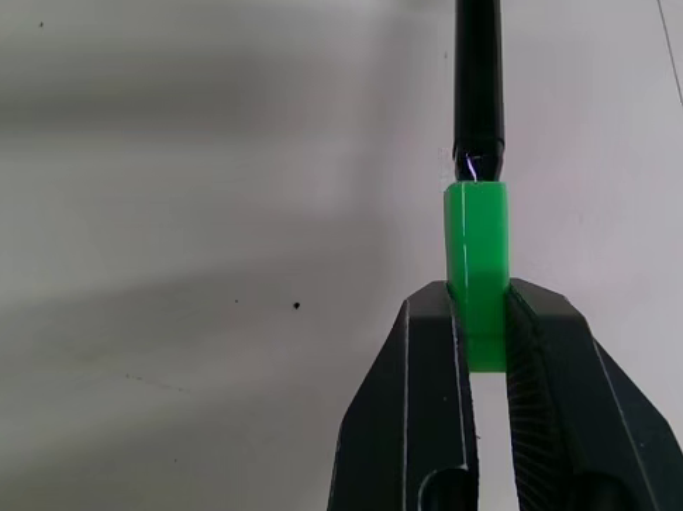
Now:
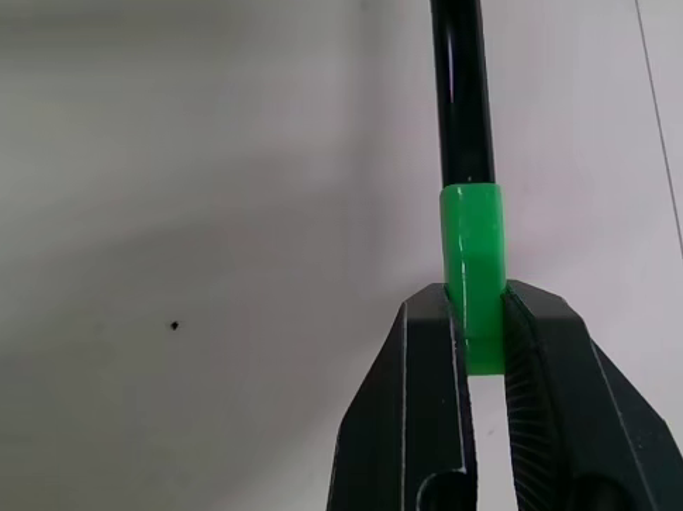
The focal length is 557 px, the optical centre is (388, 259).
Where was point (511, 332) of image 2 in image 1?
on the gripper
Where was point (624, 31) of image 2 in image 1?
[661, 89]
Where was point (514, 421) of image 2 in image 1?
on the gripper
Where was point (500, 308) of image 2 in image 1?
on the gripper
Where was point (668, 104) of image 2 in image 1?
out of view
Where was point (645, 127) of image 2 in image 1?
out of view
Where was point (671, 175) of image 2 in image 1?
out of view
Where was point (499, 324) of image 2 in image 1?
on the gripper
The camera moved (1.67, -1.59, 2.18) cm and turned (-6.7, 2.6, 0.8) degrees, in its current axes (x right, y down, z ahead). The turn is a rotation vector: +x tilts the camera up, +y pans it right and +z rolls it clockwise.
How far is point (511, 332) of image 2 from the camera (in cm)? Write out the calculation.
In image 1: it moves with the camera, so can't triangulate
Estimated depth: about 8.6 cm
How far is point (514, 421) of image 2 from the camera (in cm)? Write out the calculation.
In image 1: it moves with the camera, so can't triangulate
Estimated depth: about 8.1 cm
